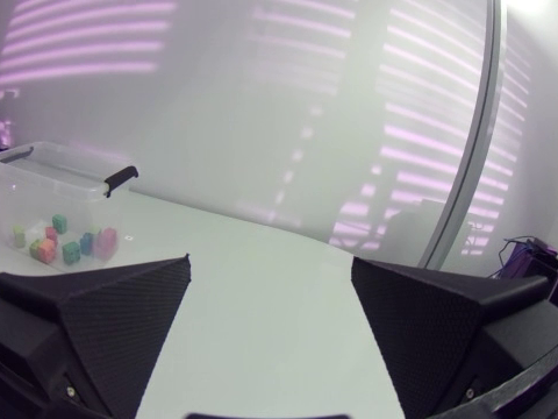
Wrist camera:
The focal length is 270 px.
Operator: For the spot at (357, 93) and the spot at (85, 371), whose distance to the camera is larger?
Robot: spot at (357, 93)
Operator: For the spot at (265, 91) and the spot at (267, 291), whose distance to the camera is larger?
Robot: spot at (265, 91)
Operator: For the spot at (169, 20) and the spot at (466, 68), whose distance to the camera is larger?
Robot: spot at (466, 68)
Operator: Where along the depth axis is the spot at (251, 51), counting from the camera? In cm, please. Digits only.
Robot: 65.3
Operator: Estimate the true distance between the spot at (267, 291) and the spot at (85, 371). In cm, please. Digits only.
Robot: 48.8
Operator: How far would I have to move to get from the spot at (169, 20) to the spot at (466, 68) in a straight line? In cm, please. Digits only.
Robot: 103.5
